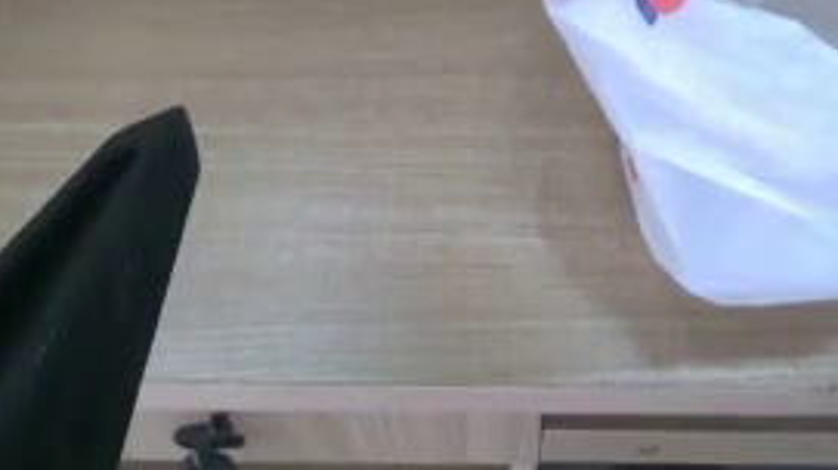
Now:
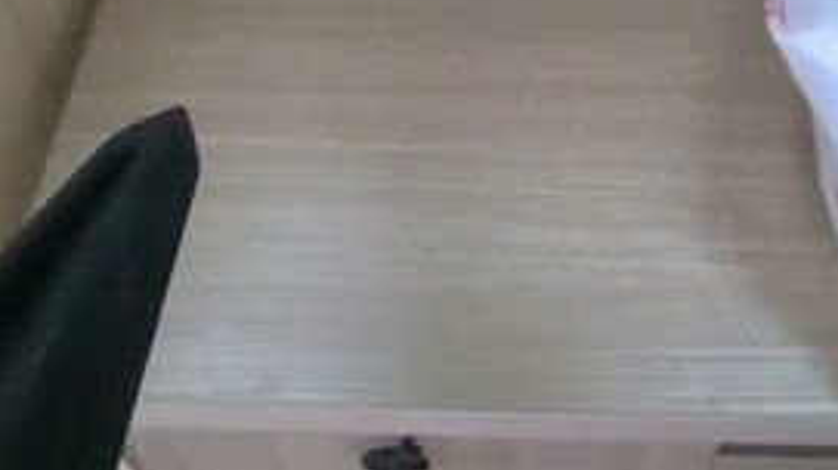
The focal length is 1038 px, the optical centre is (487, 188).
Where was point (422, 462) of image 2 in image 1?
[235, 438]
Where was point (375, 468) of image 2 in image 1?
[189, 445]
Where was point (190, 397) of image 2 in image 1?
out of view
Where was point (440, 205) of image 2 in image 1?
[252, 186]
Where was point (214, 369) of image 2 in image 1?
hidden
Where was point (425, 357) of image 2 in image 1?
[221, 332]
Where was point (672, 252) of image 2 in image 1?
[476, 226]
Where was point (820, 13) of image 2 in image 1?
out of view
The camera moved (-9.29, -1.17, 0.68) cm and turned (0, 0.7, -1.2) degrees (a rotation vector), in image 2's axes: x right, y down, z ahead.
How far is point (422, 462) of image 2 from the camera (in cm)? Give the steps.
In image 1: (235, 438)
Lens distortion: small
With the camera's turn undone = (235, 438) rotated by (0, -0.7, 1.2) degrees = (216, 433)
Parallax in x = 216 - 422 = -206 px
Pixels from centre = 216 - 487 = -271 px
Depth = (focal length × move right - pixels from centre × move ahead) / parallax = (1038 × (-9.29) - (-271) × 0.68) / (-206) = (-9643.02 - (-184.28)) / (-206) = -9458.74 / (-206) = 45.9 cm
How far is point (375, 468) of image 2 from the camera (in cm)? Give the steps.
In image 1: (189, 445)
Lens distortion: small
With the camera's turn undone = (189, 445) rotated by (0, -0.7, 1.2) degrees = (170, 439)
Parallax in x = 170 - 375 = -205 px
Pixels from centre = 170 - 487 = -317 px
Depth = (focal length × move right - pixels from centre × move ahead) / parallax = (1038 × (-9.29) - (-317) × 0.68) / (-205) = (-9643.02 - (-215.56)) / (-205) = -9427.46 / (-205) = 46.0 cm
